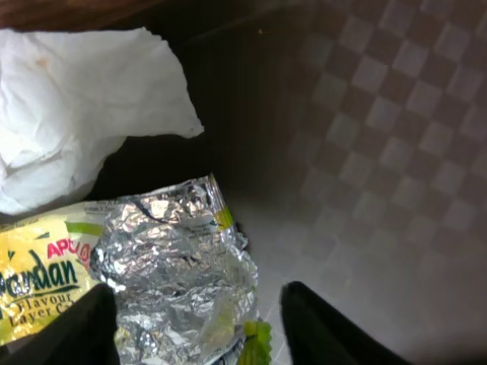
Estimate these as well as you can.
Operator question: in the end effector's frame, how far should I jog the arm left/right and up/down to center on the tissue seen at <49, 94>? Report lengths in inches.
Left by 2.0 in, up by 2.0 in
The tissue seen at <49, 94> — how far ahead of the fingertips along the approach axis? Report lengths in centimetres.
4.2 cm
